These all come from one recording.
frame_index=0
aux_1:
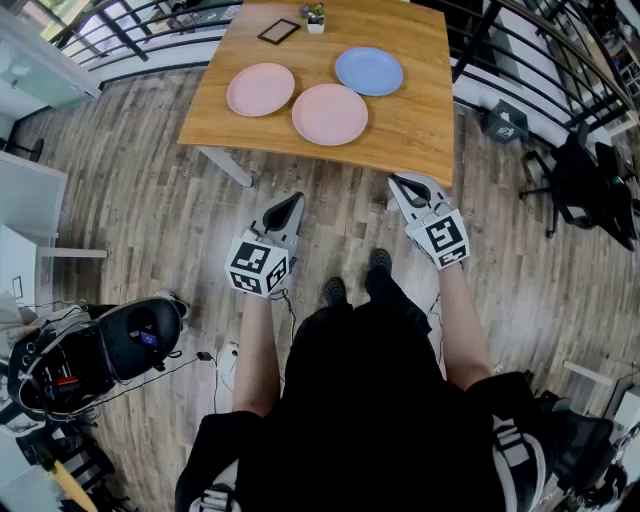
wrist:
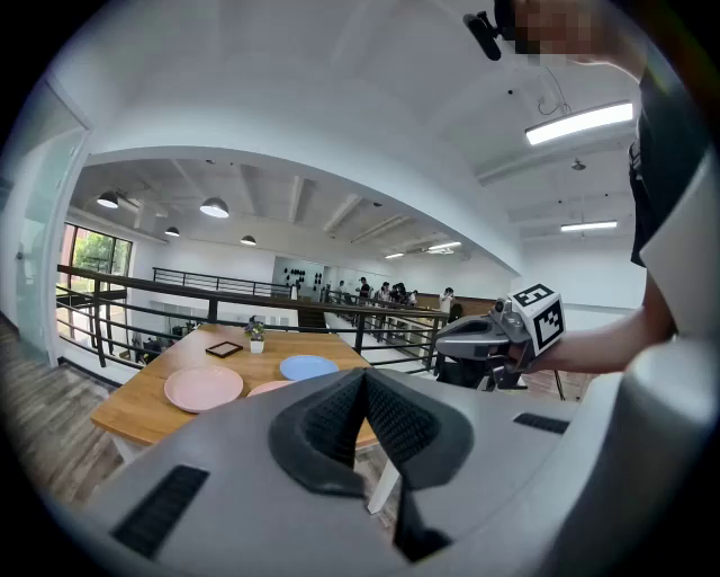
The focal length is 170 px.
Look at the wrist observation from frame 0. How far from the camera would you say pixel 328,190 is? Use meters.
I'd say 3.95 m.
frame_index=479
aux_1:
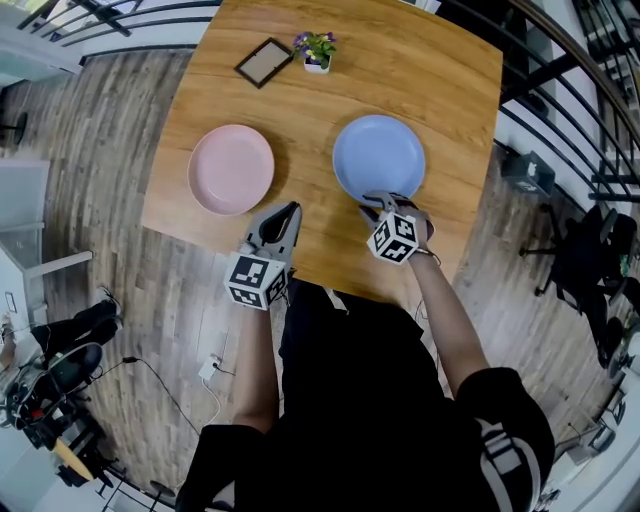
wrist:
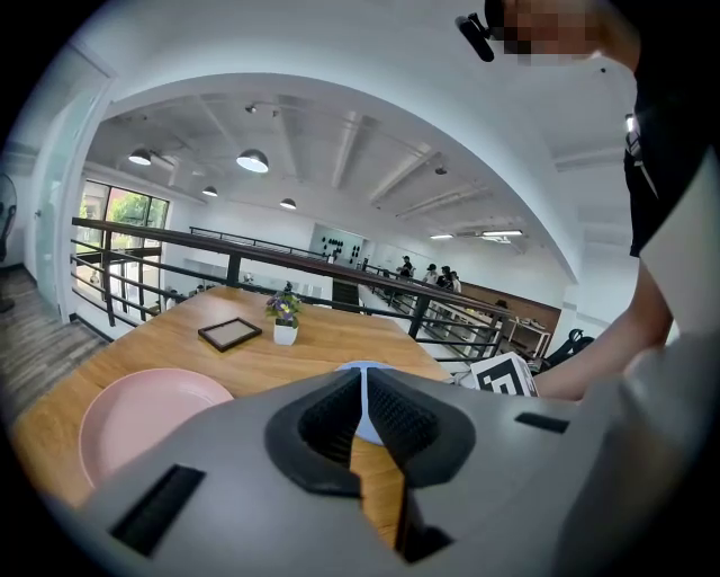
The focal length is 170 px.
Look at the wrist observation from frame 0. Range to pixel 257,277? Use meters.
5.30 m or so.
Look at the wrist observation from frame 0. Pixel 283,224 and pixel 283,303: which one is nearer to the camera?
Pixel 283,303 is nearer the lens.
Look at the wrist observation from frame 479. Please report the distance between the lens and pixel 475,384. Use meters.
Pixel 475,384 sits about 0.18 m away.
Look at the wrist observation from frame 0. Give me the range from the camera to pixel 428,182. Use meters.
1.91 m from the camera.
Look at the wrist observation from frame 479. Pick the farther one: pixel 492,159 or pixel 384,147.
That would be pixel 384,147.
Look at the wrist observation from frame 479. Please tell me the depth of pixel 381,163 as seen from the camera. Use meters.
3.58 m from the camera.
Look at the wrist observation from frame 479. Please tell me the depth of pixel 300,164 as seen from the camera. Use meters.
Approximately 4.08 m.
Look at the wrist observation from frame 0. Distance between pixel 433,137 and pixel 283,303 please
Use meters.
They're about 2.98 m apart.
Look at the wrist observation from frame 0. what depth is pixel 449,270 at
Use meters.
Looks like 5.48 m.
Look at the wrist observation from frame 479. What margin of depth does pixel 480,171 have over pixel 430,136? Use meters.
Approximately 0.17 m.
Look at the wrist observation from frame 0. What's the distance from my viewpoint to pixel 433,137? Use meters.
It's roughly 1.91 m from the lens.
